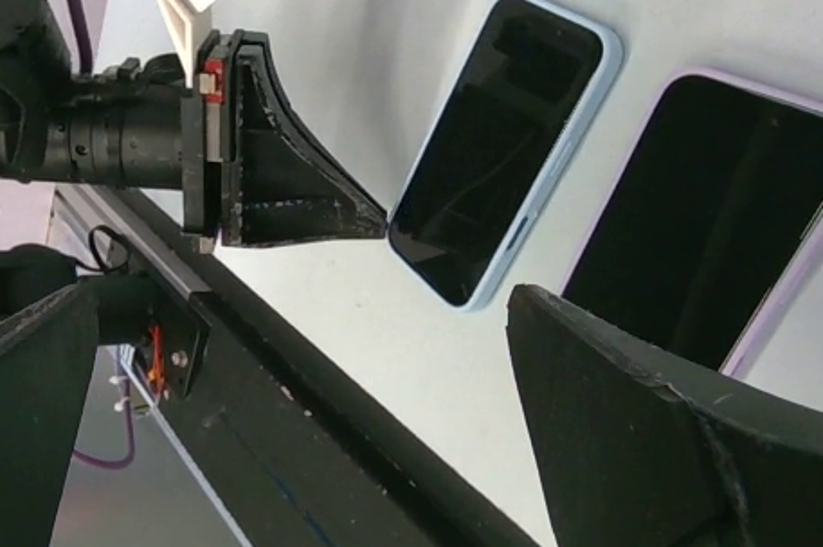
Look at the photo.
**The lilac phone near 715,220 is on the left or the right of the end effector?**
Looks like right.

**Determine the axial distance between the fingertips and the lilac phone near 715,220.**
Around 8 cm forward.

